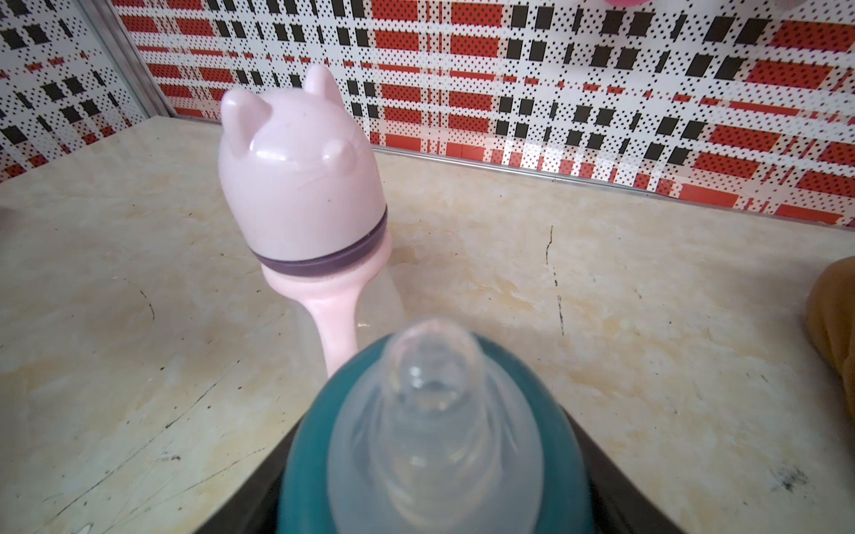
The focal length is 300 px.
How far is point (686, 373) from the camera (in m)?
0.243
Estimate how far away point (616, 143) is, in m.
0.440
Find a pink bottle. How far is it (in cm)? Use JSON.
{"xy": [298, 165], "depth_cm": 11.3}
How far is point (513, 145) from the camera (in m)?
0.490
